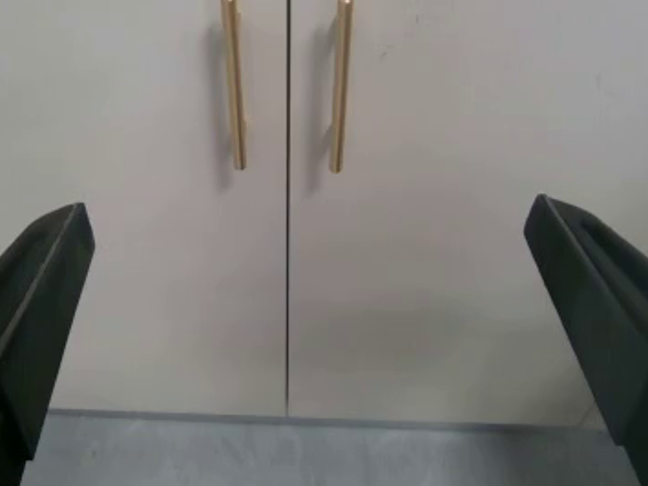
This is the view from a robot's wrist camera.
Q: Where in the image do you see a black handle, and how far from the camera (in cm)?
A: Black handle not visible
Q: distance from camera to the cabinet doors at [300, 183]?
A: 52.1 cm
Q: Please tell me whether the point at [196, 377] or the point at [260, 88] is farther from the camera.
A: The point at [196, 377]
